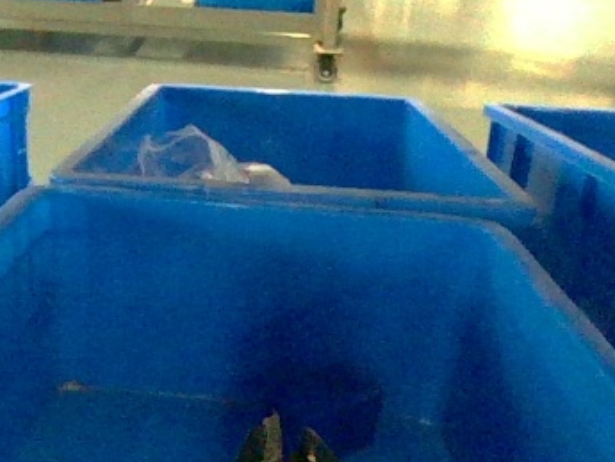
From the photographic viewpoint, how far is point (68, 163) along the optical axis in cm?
54.4

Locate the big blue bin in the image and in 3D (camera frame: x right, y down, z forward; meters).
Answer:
(172, 439), at (-0.093, 0.145, 0.482)

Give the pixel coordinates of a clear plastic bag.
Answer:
(191, 159)

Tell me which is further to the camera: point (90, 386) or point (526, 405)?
point (90, 386)

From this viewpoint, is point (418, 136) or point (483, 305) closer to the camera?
point (483, 305)

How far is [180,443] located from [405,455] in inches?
6.04

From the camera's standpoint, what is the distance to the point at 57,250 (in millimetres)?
495

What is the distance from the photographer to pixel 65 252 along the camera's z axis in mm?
499

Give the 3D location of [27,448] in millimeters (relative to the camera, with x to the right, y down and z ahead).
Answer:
(-187, 146, 454)

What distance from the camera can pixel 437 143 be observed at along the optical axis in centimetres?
78.5

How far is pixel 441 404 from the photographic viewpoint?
515 mm

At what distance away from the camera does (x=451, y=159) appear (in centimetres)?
71.7

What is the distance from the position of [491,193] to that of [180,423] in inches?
11.69

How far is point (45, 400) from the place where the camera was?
0.498m

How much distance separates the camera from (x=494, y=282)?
0.454 meters

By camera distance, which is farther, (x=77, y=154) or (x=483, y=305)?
(x=77, y=154)

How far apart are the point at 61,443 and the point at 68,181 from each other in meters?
0.185

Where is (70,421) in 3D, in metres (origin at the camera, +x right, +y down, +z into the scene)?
(-0.167, 0.135, 0.486)

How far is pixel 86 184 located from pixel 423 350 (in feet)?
0.871
